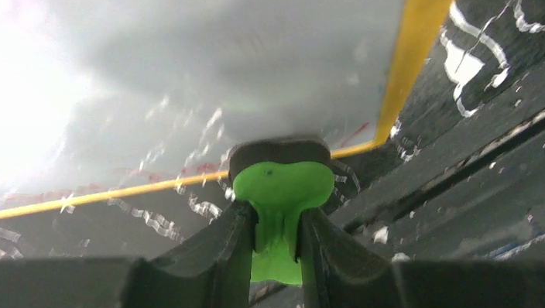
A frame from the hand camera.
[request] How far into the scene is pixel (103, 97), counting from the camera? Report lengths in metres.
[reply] Roughly 0.195 m.
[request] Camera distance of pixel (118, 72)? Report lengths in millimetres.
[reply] 185 mm or so.
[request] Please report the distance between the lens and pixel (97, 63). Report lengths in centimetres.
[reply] 18.3 cm.
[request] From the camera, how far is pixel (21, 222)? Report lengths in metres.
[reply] 0.258 m.
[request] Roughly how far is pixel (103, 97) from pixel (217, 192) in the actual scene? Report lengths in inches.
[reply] Straight line: 3.5 in.
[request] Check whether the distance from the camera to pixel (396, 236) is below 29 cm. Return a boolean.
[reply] True
